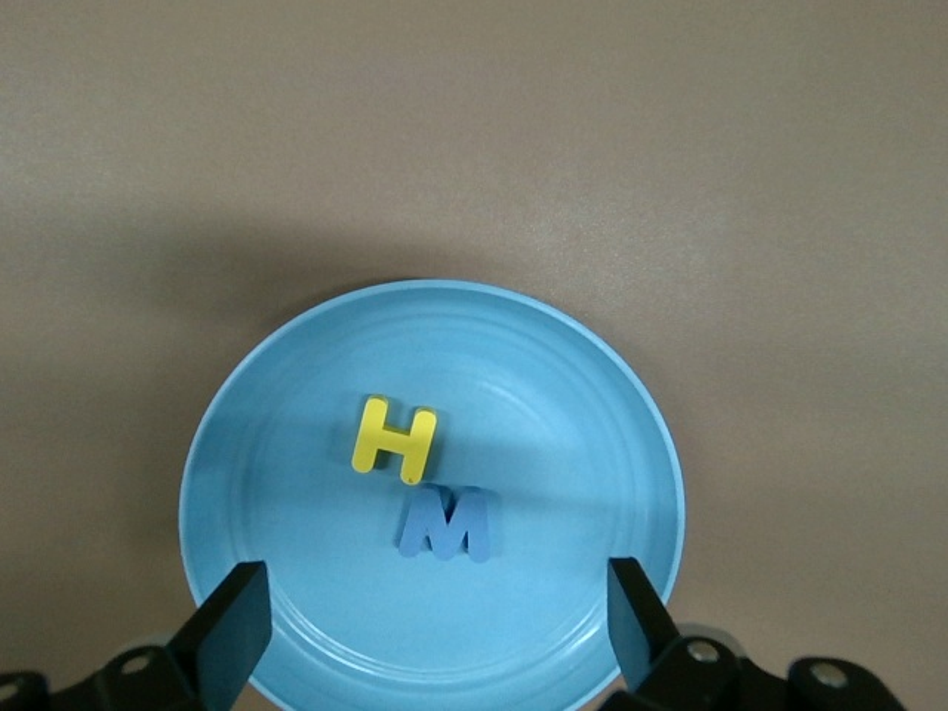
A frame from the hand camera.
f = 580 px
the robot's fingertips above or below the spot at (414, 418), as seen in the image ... below
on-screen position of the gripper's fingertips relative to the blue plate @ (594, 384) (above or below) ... below
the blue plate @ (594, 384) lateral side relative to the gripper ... right
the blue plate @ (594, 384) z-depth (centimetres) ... 22.9
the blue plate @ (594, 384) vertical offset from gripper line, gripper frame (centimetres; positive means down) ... -4.1
